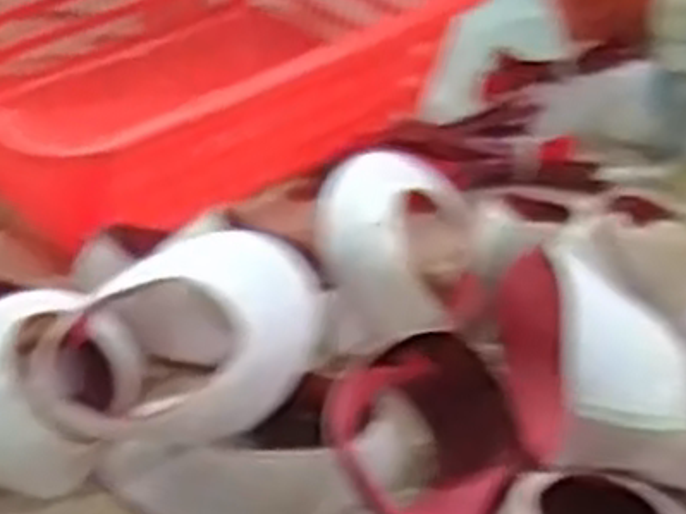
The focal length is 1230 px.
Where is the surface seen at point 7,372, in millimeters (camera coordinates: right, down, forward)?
(-166, 57, 591)

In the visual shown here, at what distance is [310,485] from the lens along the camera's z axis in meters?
0.650

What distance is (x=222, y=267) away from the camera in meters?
0.672

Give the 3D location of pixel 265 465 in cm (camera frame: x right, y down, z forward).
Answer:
(-4.2, 11.1, 65.5)

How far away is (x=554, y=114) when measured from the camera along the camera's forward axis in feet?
3.361

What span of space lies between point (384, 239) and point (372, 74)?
21.4 cm

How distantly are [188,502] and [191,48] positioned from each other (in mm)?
591

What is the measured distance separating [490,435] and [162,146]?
30.4 cm

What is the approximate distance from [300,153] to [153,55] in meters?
0.264

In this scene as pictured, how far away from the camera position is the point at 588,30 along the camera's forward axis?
3.507ft

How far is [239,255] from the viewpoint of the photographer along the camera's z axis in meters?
0.692

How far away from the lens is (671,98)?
987 mm

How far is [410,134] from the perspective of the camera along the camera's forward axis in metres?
0.930

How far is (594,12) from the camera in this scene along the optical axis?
41.82 inches

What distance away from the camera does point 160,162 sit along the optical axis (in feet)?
2.714

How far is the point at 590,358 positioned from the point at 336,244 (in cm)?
20.0

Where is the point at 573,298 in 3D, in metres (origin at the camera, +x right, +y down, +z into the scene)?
(0.114, 0.021, 0.644)

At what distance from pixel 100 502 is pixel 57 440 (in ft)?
0.253
